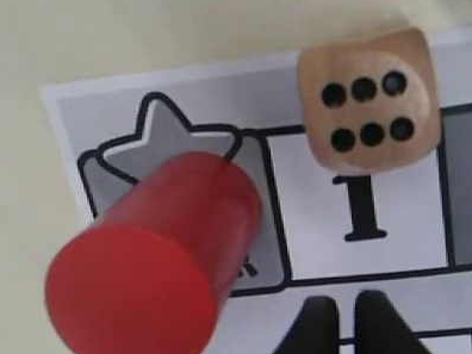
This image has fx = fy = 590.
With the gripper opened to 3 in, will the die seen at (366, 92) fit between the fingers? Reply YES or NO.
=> YES
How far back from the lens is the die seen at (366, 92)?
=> The camera is 12.5 cm from the die seen at (366, 92).
